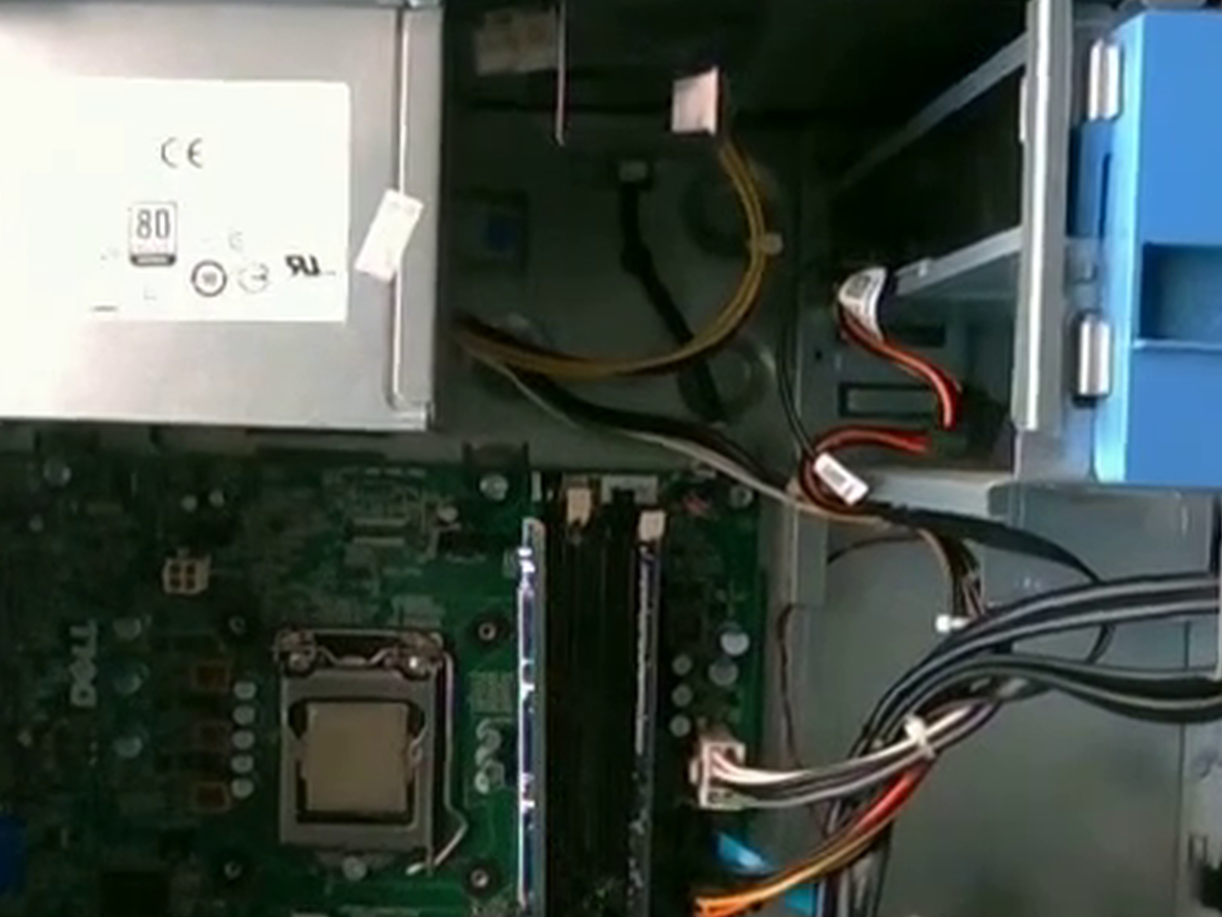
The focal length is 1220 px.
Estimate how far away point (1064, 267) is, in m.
0.214
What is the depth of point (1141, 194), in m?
0.204
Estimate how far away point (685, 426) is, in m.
0.357
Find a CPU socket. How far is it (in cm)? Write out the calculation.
Pixel: (362, 695)
Edge pixels: (362, 631), (362, 851)
Size in pixels = 851 - 631 = 220 px
True size ~ 6.5 cm
Depth = focal length * true size / size in pixels = 1220 * 6.5 / 220 = 36.0 cm
